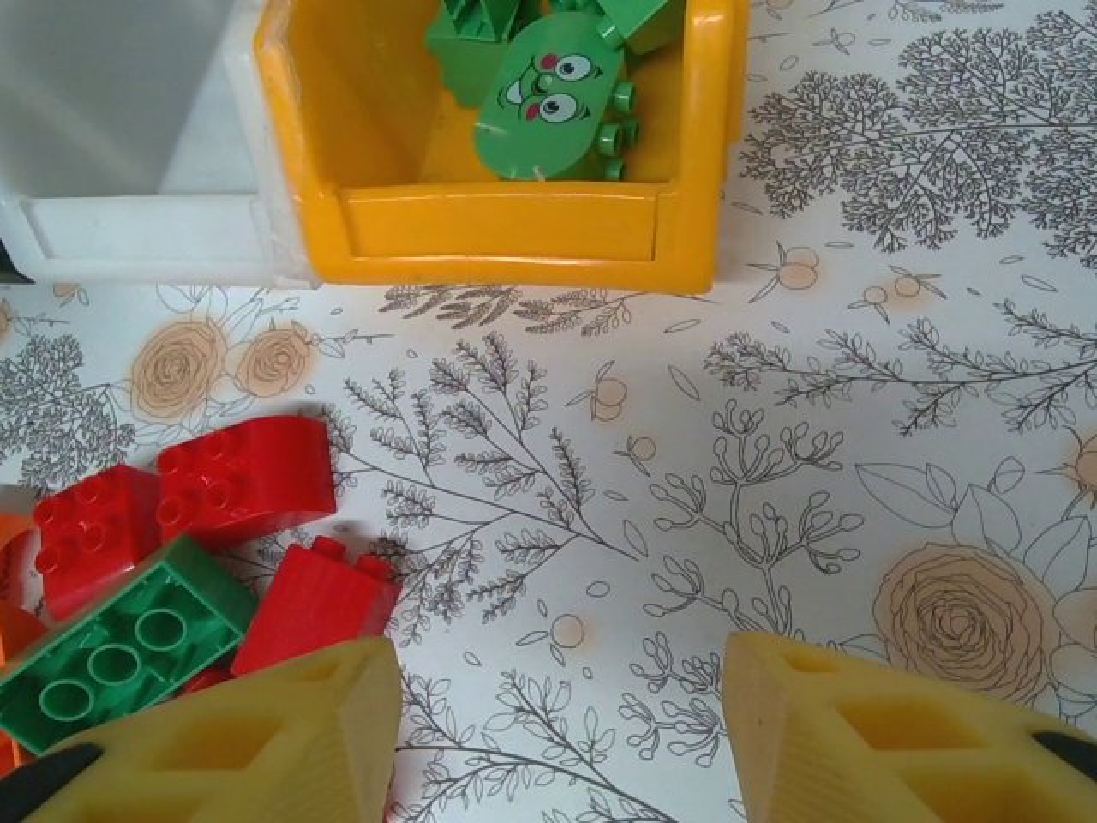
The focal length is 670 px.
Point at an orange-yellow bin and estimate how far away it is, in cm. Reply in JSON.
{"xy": [398, 198], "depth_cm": 18.6}
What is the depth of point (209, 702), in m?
0.072
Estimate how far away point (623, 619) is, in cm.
17.8
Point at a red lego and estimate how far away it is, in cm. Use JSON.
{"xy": [252, 479], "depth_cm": 19.8}
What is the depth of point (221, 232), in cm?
20.8
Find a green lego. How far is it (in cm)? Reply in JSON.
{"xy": [557, 102], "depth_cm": 19.8}
